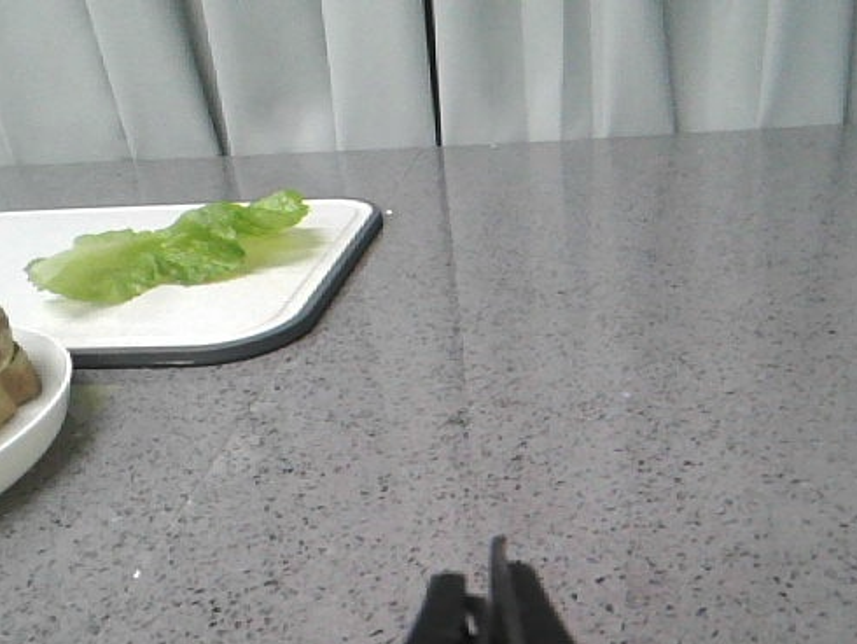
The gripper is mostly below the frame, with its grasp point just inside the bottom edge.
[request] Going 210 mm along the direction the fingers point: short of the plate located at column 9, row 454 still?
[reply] no
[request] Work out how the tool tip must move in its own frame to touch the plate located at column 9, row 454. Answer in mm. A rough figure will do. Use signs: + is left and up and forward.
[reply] 156, -46, 163
